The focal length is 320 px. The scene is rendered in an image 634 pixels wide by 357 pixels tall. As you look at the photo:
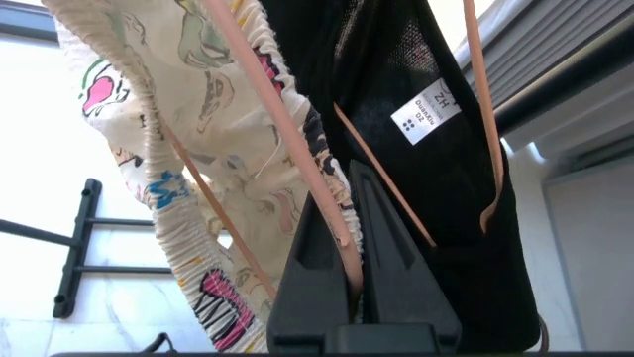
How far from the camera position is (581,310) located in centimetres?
111.4

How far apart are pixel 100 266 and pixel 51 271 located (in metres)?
0.121

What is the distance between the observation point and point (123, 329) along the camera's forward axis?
2.891 feet

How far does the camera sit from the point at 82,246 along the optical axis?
89.9 cm

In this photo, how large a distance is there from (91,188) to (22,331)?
1.301 feet

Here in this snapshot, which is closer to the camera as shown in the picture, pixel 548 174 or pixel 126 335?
pixel 126 335

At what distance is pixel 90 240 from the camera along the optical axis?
0.922 metres

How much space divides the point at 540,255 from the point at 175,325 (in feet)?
4.183

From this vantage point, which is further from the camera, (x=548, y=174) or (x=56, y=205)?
(x=548, y=174)

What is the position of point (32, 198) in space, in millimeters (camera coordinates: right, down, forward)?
(-779, 58, 875)

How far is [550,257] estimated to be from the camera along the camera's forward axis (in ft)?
3.884

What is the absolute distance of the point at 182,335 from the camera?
914mm

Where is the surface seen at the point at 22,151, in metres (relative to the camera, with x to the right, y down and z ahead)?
(-0.816, -0.074, 0.886)

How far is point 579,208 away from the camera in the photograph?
115.3 centimetres

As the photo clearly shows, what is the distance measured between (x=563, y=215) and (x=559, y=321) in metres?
0.384

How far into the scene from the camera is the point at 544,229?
1.211 metres

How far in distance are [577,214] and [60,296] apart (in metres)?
1.670

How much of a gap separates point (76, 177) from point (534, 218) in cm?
157.1

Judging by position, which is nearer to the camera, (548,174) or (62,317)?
(62,317)

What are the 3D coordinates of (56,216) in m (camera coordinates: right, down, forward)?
(-0.720, 0.109, 0.887)

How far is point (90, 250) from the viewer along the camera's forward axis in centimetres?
91.5
